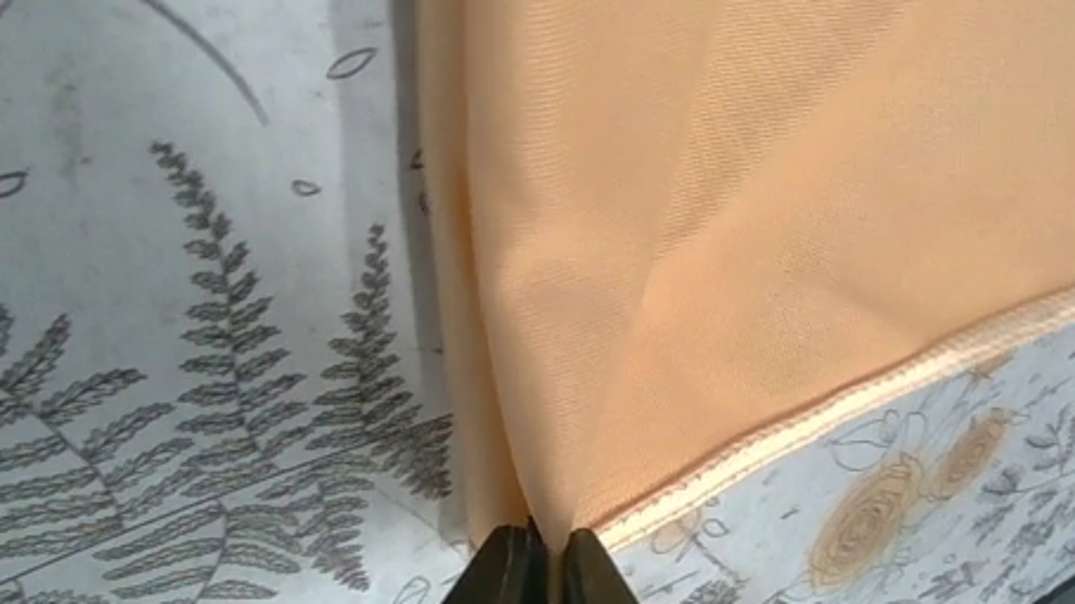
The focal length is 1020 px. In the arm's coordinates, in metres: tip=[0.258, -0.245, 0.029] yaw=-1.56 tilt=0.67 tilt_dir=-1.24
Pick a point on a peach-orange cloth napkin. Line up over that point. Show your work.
Peach-orange cloth napkin: pixel (872, 88)
Where the gripper would land: (489, 481)
Gap right in the image: about 0.074 m
Gap up in the image: about 0.047 m
Image right, in the arm's axes = (cos(yaw), sin(yaw)) = (cos(-1.56), sin(-1.56)) = (0.011, -1.000)
Image up, in the arm's axes = (-sin(yaw), cos(yaw)) = (1.000, 0.011)
Move = gap right * image right + gap up * image up = 0.074 * (0.011, -1.000) + 0.047 * (1.000, 0.011) = (0.048, -0.073) m
Goal = tip + move = (0.258, -0.245) + (0.048, -0.073) = (0.306, -0.318) m
Distance to move = sqrt(0.048^2 + (-0.073)^2) = 0.087 m
Lined up before the move (within 0.02 m)? 0.087 >= 0.02, so no
